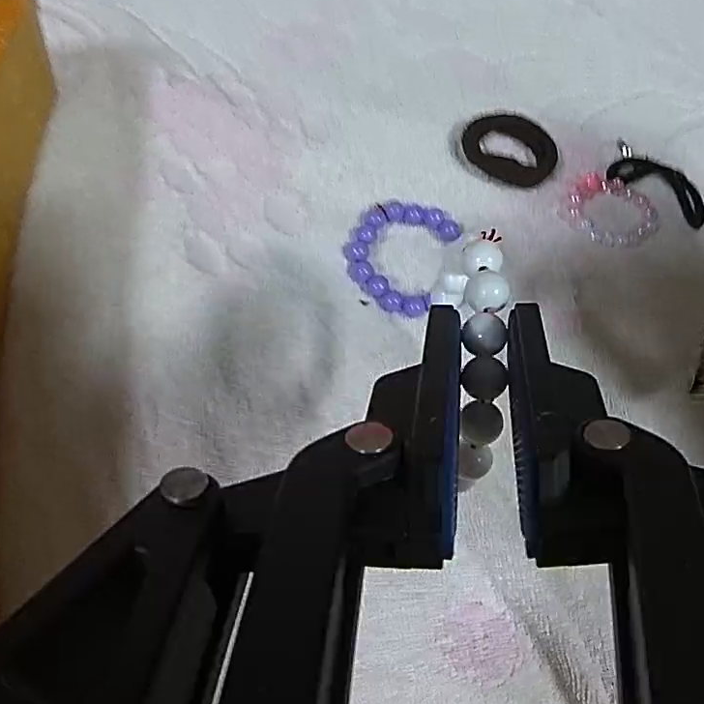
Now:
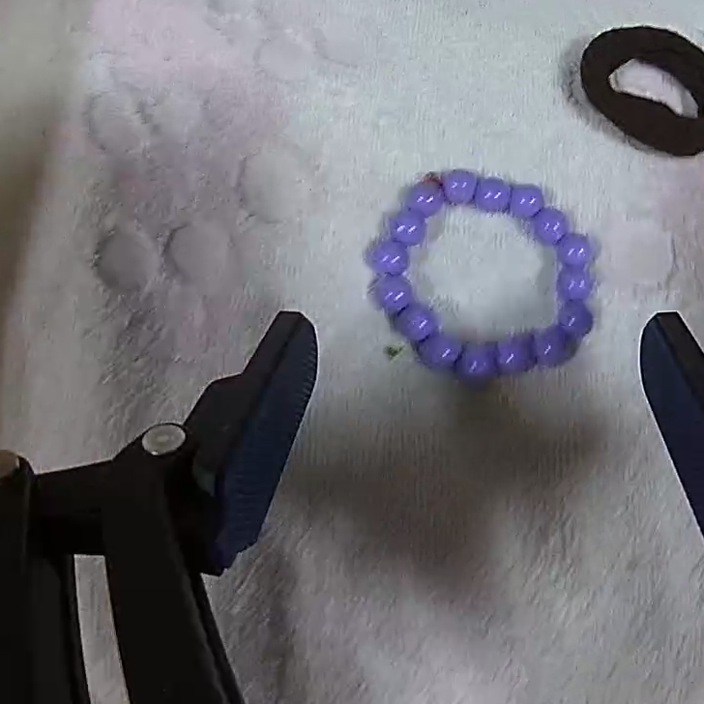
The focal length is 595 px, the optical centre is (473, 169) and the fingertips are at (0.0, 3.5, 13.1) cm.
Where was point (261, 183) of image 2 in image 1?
[278, 212]
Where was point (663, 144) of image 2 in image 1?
[514, 181]
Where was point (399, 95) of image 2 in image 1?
[354, 159]
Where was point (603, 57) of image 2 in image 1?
[475, 132]
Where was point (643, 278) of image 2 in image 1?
[509, 259]
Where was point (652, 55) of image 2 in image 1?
[505, 129]
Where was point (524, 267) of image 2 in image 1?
[435, 255]
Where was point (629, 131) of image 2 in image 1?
[492, 175]
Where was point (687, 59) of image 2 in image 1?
[527, 131]
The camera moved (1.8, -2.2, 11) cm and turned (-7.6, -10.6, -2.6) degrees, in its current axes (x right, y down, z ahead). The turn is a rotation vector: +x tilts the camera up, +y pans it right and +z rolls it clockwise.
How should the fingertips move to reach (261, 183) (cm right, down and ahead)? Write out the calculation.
Match in image 1: (278, 212)
Lens distortion: small
With the camera's turn undone = (278, 212) rotated by (7.6, 10.6, 2.6) degrees = (394, 127)
Shift in x = 394 − 261 = 133 px
Pixels from centre = 394 − 473 = -79 px
Depth = (focal length × move right − pixels from centre × move ahead) ÷ shift = (595 × 1.8 − (-79) × 11) ÷ 133 = (1071 − (-869)) ÷ 133 = 1940 ÷ 133 = 14.6 cm
Right of the camera ≈ -5.5 cm
Down from the camera ≈ 0.3 cm
Offset = (right, down, depth) − fingertips = (-5.5, 0.3, 14.6) − (0.0, 3.5, 13.1) = (-5.5, -3.2, 1.5) cm
Between the fingers? no
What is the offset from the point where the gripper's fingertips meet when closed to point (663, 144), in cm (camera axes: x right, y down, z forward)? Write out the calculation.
Match in image 1: (514, 181)
Lens distortion: small
With the camera's turn undone = (514, 181) rotated by (7.6, 10.6, 2.6) degrees = (629, 105)
Shift in y = 105 − 144 = -39 px
Pixels from centre = 105 − 169 = -64 px
Depth = (focal length × move down − pixels from centre × move ahead) ÷ shift = (595 × (-2.2) − (-64) × 11) ÷ (-39) = (-1309 − (-704)) ÷ (-39) = -605 ÷ (-39) = 15.5 cm
Right of the camera ≈ 5.1 cm
Down from the camera ≈ -0.7 cm
Offset = (right, down, depth) − fingertips = (5.1, -0.7, 15.5) − (0.0, 3.5, 13.1) = (5.1, -4.2, 2.4) cm
Between the fingers? no
